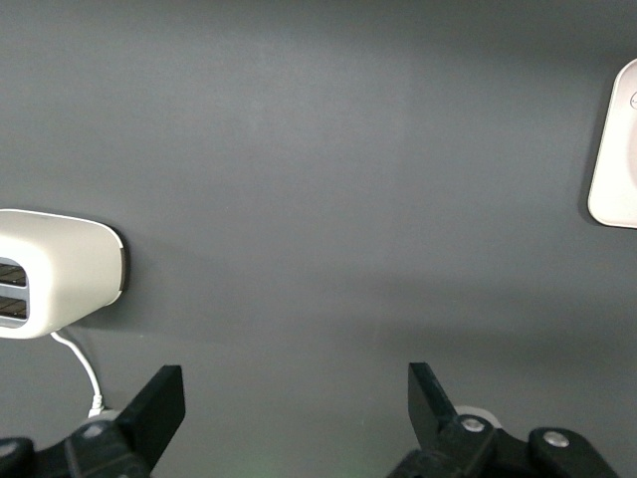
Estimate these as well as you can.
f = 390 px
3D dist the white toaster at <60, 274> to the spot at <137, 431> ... 44cm
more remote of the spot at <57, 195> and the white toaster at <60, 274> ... the spot at <57, 195>
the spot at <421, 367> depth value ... 14cm
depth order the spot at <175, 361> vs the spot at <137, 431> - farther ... the spot at <175, 361>
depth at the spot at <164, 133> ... 57cm
